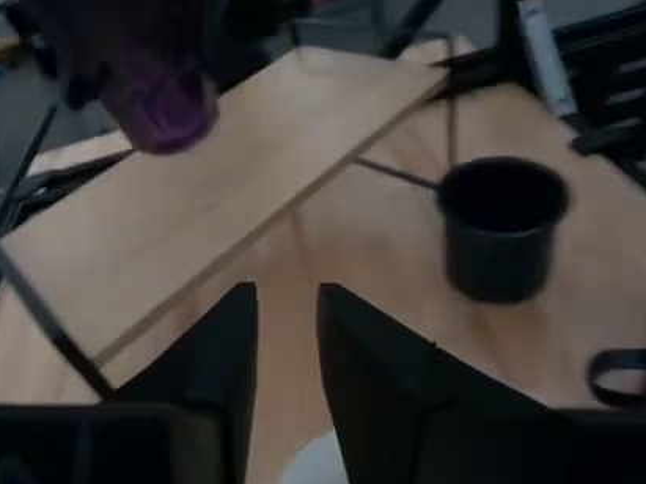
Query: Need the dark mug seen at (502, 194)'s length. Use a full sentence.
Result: Measured along its longest side, the dark mug seen at (502, 194) is about 125 mm.
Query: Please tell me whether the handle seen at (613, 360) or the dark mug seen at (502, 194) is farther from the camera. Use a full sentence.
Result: Between the handle seen at (613, 360) and the dark mug seen at (502, 194), the object deeper in the scene is the dark mug.
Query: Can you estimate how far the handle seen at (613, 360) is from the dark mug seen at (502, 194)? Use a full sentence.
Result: The dark mug seen at (502, 194) and the handle seen at (613, 360) sit about 180 mm from each other.
